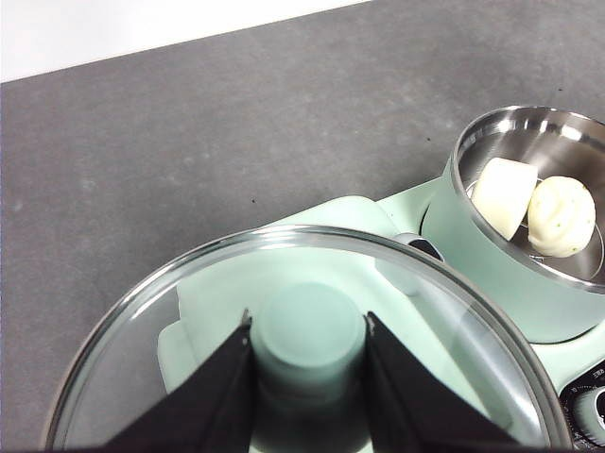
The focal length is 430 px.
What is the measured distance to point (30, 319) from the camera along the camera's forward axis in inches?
13.68

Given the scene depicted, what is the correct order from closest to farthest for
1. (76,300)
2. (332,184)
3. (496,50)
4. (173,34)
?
(76,300) < (332,184) < (173,34) < (496,50)

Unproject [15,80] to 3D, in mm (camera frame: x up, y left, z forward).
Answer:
(174, 349, 510)

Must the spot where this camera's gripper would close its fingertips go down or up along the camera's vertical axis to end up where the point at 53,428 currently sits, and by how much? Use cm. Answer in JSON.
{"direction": "down", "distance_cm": 3.2}

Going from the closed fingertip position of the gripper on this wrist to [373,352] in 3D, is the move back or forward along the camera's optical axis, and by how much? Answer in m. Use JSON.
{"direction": "back", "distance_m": 0.028}

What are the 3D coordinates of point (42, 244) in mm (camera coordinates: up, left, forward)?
(-16, 240, 387)

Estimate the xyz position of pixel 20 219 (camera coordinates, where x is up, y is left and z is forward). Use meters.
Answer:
(0.007, 0.269, 0.400)

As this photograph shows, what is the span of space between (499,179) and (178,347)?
0.786 ft

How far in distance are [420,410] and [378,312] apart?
0.368 feet

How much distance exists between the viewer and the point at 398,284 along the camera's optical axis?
7.33 inches

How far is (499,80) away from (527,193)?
0.344m

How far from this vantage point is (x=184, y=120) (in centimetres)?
49.3

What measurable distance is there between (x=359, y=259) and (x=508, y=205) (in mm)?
159

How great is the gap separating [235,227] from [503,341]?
0.962 feet

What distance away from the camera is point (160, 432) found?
7.0 cm

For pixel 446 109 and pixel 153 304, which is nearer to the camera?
pixel 153 304

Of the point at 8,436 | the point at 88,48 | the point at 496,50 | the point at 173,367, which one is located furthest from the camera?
the point at 496,50

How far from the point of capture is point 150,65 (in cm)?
54.5

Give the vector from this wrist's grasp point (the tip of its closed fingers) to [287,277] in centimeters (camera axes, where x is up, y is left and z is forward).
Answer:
(0.8, 1.0, 5.9)

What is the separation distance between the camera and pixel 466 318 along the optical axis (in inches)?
6.75

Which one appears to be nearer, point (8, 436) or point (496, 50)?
point (8, 436)

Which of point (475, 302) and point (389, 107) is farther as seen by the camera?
point (389, 107)

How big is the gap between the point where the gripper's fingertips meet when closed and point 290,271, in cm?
6.1

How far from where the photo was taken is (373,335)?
0.104 metres

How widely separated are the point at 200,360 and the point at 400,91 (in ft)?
1.542

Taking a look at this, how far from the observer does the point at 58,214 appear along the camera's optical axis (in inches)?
16.03

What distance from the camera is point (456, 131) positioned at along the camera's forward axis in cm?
51.3
